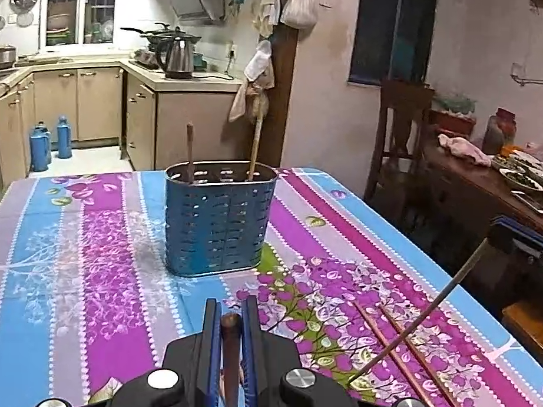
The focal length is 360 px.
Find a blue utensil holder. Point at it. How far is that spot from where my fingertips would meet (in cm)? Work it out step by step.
Where the fingertips would meet: at (227, 307), depth ≈ 13.1 cm
Blue utensil holder: at (215, 217), depth ≈ 47.0 cm
Forward = object depth - fingertip depth = 47.0 - 13.1 = 33.9 cm
Right of the fingertips ≈ -1.7 cm
Down from the fingertips ≈ -2.9 cm
Distance = √(forward² + right² + down²) = √(33.9² + (-1.7)² + (-2.9)²) = 34.1 cm
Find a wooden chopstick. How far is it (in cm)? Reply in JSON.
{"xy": [424, 363], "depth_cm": 38.0}
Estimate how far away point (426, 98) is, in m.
1.93
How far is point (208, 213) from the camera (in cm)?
46.5
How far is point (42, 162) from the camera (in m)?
2.61
